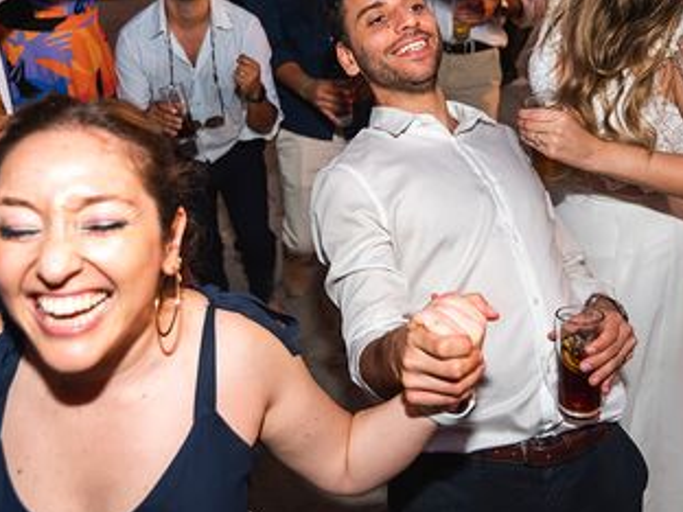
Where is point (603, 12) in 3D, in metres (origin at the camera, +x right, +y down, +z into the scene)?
(0.72, -0.68, 2.17)

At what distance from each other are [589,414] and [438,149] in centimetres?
76

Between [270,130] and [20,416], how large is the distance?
245 centimetres

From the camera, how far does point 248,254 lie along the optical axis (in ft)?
13.9

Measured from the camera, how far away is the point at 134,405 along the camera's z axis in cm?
159

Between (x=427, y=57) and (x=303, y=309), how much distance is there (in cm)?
262

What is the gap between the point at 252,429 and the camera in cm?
165

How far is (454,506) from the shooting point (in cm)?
206

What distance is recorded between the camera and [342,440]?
5.73 ft

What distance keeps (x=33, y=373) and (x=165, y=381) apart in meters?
0.29

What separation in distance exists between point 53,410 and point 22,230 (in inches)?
16.3

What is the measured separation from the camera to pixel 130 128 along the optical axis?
5.06ft

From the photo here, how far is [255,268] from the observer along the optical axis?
428 cm

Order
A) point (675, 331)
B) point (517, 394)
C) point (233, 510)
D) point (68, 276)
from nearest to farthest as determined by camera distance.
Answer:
1. point (68, 276)
2. point (233, 510)
3. point (517, 394)
4. point (675, 331)

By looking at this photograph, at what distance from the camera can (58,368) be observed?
4.58 ft

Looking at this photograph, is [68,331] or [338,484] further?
[338,484]

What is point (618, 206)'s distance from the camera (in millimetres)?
2392

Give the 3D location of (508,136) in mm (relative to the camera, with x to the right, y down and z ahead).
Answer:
(484, -349, 2292)

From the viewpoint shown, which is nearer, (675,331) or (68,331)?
(68,331)

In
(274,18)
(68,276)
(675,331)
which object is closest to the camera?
(68,276)

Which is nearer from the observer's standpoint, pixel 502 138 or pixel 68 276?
pixel 68 276

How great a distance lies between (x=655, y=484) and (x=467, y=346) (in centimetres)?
144

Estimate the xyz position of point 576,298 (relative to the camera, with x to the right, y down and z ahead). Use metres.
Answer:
(0.62, 0.11, 2.13)
